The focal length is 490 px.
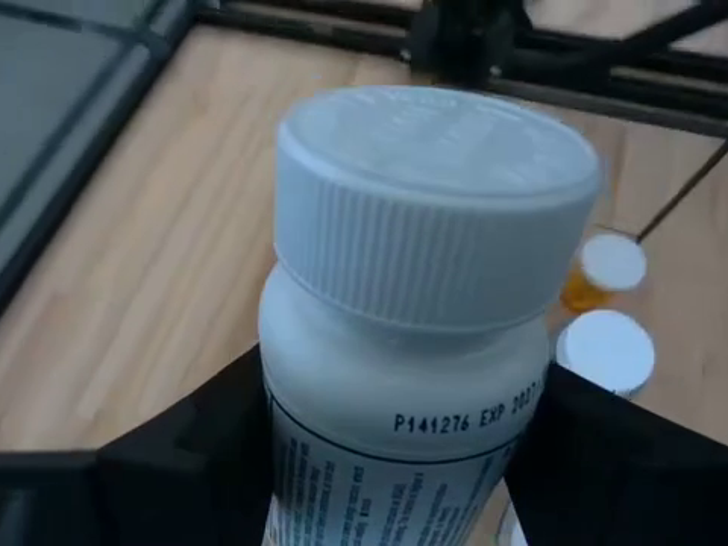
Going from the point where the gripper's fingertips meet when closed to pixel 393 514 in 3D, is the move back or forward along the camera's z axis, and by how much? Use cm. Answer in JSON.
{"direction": "back", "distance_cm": 3.2}

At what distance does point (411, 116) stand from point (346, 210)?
0.074ft

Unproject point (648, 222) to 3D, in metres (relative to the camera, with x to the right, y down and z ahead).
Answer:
(0.289, -0.052, 0.512)

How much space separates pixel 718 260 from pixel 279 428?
1.796 ft

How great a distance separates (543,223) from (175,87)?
0.677 metres

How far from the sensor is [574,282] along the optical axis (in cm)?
40.5

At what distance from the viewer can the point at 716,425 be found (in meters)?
0.425

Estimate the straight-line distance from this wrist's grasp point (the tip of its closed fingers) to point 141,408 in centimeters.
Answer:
42.0

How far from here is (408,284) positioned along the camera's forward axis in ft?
0.196

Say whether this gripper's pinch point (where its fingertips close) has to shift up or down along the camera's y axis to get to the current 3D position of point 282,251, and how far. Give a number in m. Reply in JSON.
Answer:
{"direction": "up", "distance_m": 0.023}

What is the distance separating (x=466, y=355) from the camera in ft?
0.224

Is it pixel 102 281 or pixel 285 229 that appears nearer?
pixel 285 229

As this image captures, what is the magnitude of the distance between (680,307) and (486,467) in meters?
0.482

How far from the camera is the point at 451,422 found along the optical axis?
68mm

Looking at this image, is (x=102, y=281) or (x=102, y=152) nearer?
(x=102, y=281)

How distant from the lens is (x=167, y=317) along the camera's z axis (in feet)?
1.615

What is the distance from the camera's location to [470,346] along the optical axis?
6.8 cm

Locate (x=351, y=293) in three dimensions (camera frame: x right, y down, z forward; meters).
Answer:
(-0.002, 0.003, 0.063)

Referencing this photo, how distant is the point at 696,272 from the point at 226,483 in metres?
0.544

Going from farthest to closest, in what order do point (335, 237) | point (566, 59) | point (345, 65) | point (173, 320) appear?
point (345, 65) > point (566, 59) > point (173, 320) > point (335, 237)

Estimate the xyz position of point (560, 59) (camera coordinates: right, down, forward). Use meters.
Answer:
(0.225, -0.246, 0.576)

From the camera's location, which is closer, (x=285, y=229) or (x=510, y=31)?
(x=285, y=229)

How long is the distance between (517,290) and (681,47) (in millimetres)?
700

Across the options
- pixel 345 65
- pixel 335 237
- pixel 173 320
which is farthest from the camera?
pixel 345 65

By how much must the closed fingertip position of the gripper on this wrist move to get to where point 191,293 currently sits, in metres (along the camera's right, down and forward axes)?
(-0.184, 0.001, 0.393)

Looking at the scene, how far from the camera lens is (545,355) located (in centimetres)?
7.7

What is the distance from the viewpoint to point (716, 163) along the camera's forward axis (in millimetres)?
540
